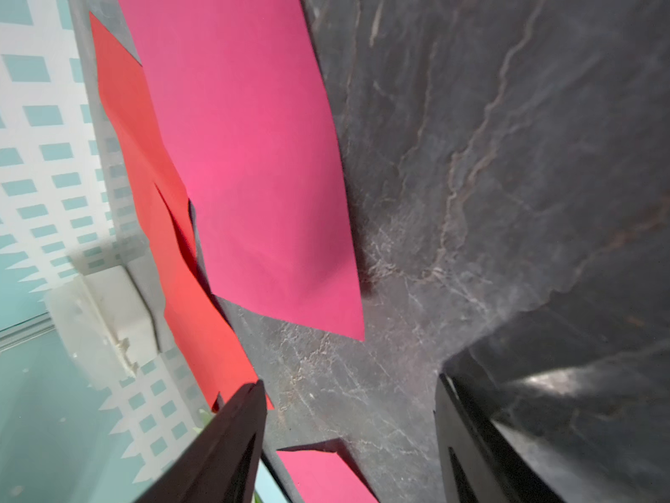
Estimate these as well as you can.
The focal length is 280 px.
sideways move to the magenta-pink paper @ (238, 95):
left: 4.5cm
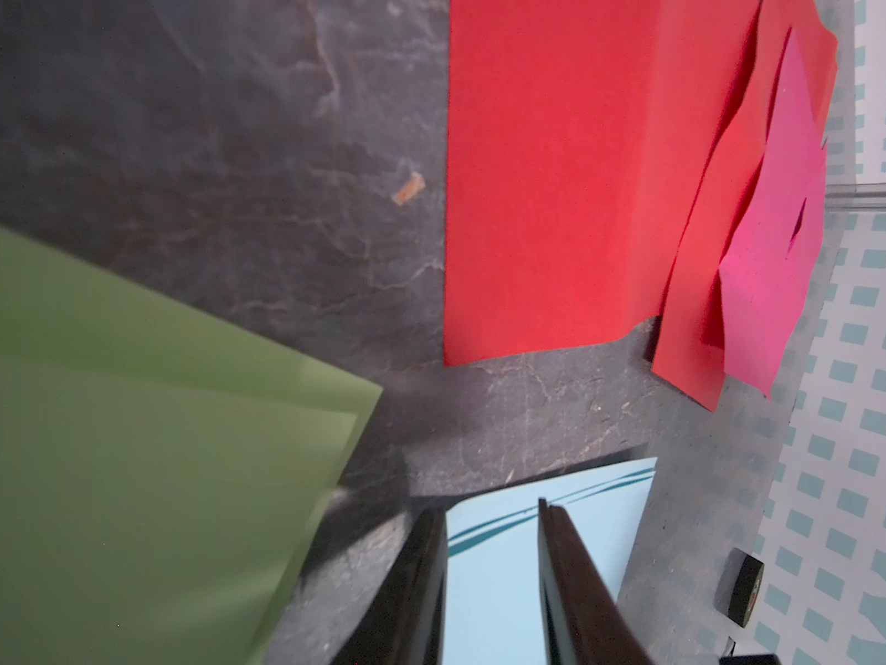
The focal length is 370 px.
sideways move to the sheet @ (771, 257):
right: 22.1cm
